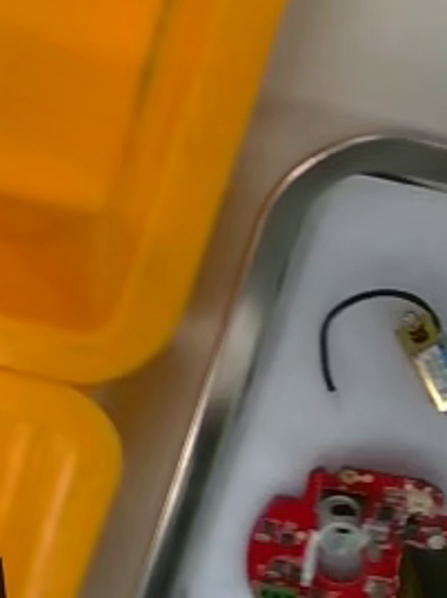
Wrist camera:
**Give the 3D distance separating the surface at 399,110 and the surface at 416,527. Give it in m. Roughly is fine.**
0.16 metres

**I'd like the distance from the camera to the surface at 234,250. Give it in m. Roughly is fine.**
Approximately 0.30 metres.

**What's the depth to the surface at 159,47, in m? Roughly is fine.**
That's 0.26 metres.

